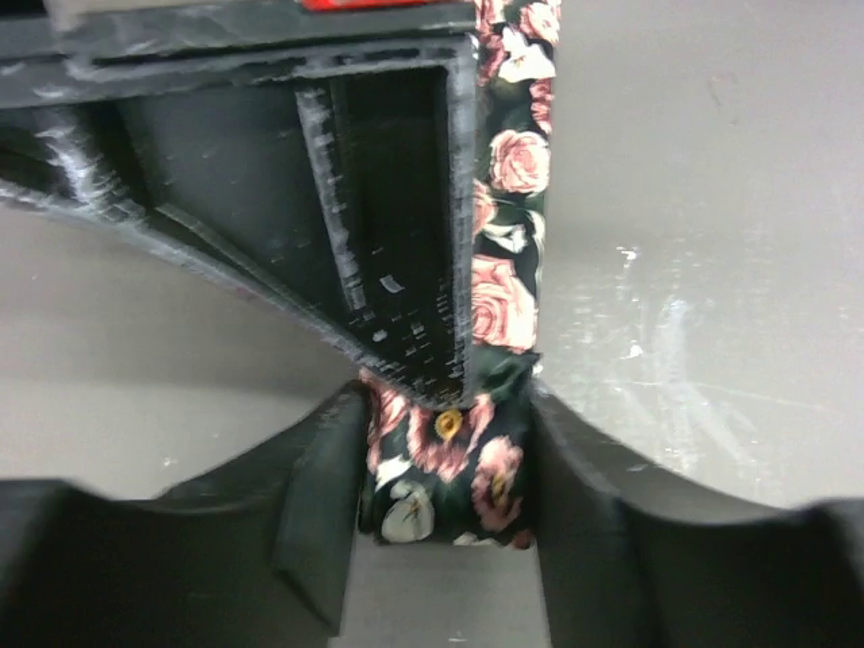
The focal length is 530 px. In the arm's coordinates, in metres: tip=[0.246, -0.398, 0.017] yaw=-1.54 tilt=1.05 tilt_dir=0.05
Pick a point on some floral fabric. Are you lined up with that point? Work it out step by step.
Floral fabric: pixel (448, 479)
Spot straight below the gripper: (442, 392)
Offset right in the image: about 0.003 m
Offset up in the image: about -0.021 m
Image right, in the arm's axes = (cos(yaw), sin(yaw)) = (cos(-1.54), sin(-1.54)) = (0.031, -1.000)
Image up, in the arm's axes = (-sin(yaw), cos(yaw)) = (1.000, 0.031)
Move = offset right * image right + offset up * image up = 0.003 * (0.031, -1.000) + (-0.021) * (1.000, 0.031) = (-0.021, -0.004) m
Goal = tip + move = (0.246, -0.398) + (-0.021, -0.004) = (0.225, -0.402) m
Distance to move = sqrt((-0.021)^2 + (-0.004)^2) = 0.021 m
Lined up (within 0.02 m)? 0.021 >= 0.02, so no
